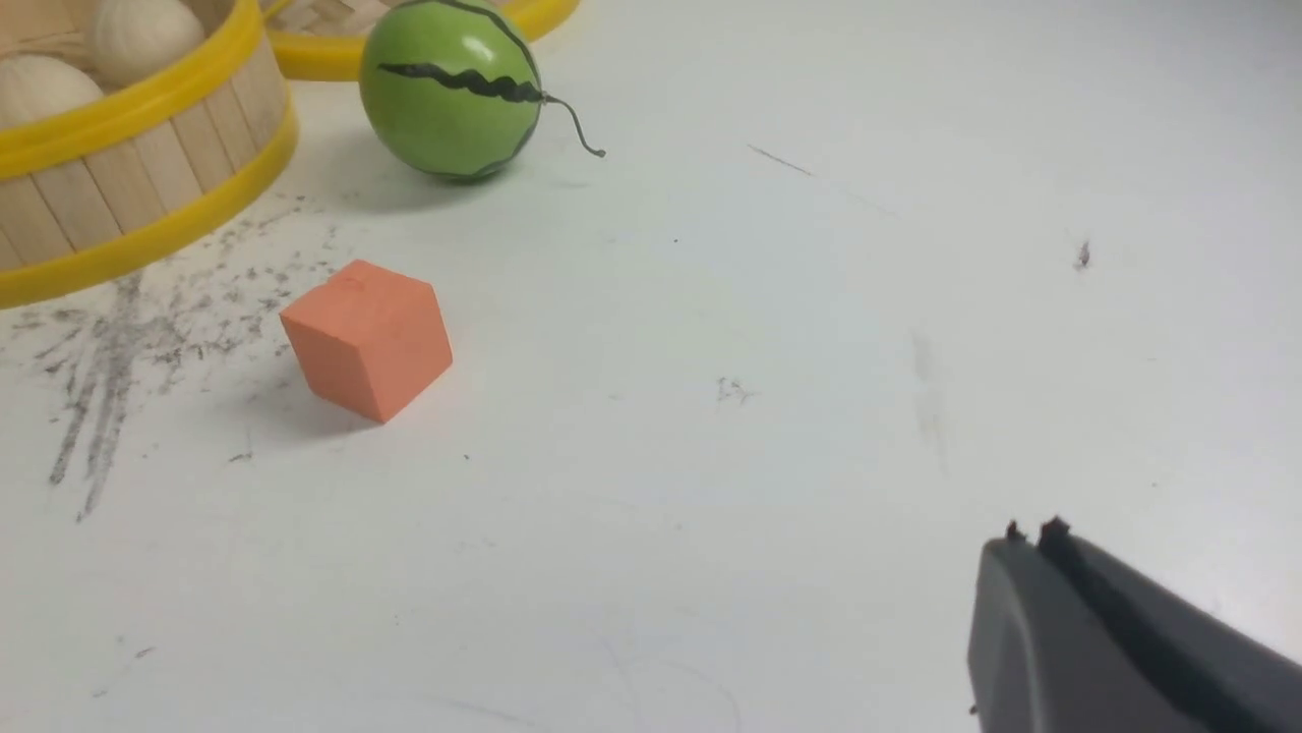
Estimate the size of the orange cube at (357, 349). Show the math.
Physical size ~ 5.4 cm
Endpoints: (308, 383), (435, 297)
Size in the image = sqrt((435 - 308)**2 + (383 - 297)**2) = 153 px
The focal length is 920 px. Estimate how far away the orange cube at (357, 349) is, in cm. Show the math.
Distance from the camera = focal length * physical size / size in the image = 920 * 5.4 / 153 = 32.5 cm
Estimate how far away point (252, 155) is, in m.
0.416
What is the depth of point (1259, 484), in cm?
27.1
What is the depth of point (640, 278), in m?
0.362
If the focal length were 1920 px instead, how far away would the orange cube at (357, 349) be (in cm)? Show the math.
Distance from the camera = focal length * physical size / size in the image = 1920 * 5.4 / 153 = 67.8 cm
